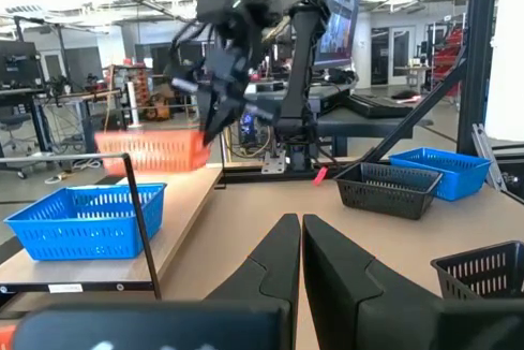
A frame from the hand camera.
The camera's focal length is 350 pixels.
In the left-right direction, the black basket @ (507, 271) is displaced from the claw by 24.3 cm to the right.
The fingertips would draw even with the black basket @ (507, 271) after a forward move of 21.1 cm.
